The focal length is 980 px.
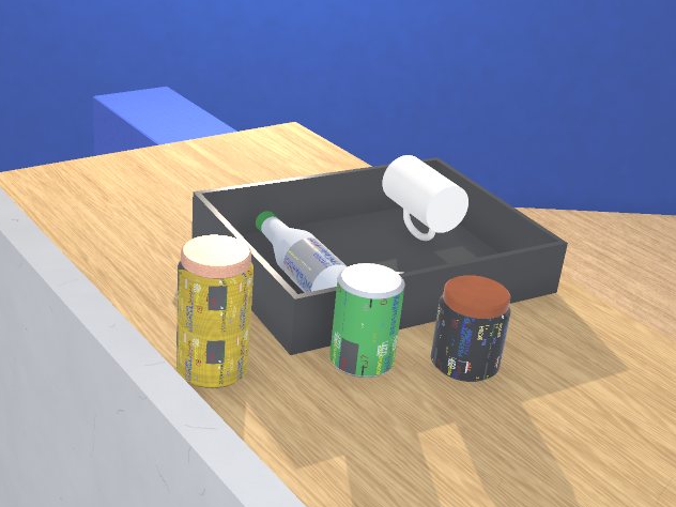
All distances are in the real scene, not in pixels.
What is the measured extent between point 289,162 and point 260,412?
681 mm

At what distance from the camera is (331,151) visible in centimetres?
168.2

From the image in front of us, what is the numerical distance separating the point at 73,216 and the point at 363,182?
41.8 centimetres

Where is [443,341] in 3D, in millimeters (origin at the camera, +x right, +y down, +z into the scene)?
(118, 99, 1093)

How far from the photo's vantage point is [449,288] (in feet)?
3.571

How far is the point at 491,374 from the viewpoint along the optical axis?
1.105 meters

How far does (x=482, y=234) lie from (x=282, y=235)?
31.9 centimetres

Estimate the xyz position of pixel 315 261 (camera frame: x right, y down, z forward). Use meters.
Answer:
(-0.028, 0.010, 1.200)

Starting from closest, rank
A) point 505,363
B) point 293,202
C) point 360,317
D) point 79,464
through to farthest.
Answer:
point 79,464, point 360,317, point 505,363, point 293,202

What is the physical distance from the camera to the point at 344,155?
5.480 ft

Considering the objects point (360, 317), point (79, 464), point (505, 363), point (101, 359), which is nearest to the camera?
point (101, 359)

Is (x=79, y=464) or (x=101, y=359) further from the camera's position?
(x=79, y=464)

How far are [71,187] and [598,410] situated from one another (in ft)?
2.729

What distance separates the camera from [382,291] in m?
1.047

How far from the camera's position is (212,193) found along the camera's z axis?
131.6cm

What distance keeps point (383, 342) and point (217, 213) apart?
314mm

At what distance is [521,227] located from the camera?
1.337m

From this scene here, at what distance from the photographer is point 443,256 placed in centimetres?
136.6

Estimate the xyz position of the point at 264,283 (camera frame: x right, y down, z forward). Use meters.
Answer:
(-0.086, 0.036, 1.151)

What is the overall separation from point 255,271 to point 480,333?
0.927 ft

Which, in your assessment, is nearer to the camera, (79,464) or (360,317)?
(79,464)

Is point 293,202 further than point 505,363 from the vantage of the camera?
Yes

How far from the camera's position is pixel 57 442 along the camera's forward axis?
54.9 cm
